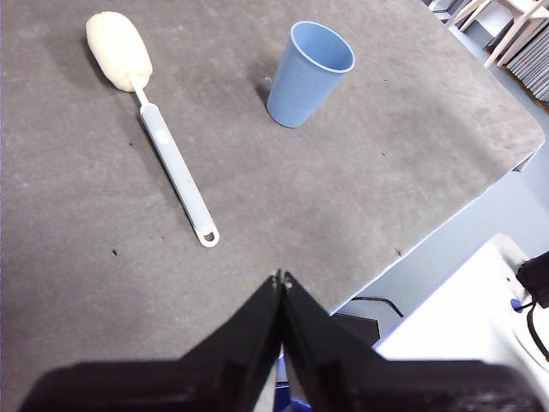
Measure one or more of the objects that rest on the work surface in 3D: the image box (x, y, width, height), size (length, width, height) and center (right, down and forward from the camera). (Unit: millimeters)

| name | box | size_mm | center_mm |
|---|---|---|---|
| white handled brush | [86, 11, 134, 236] | [262, 43, 50] | [-117, -83, 396] |

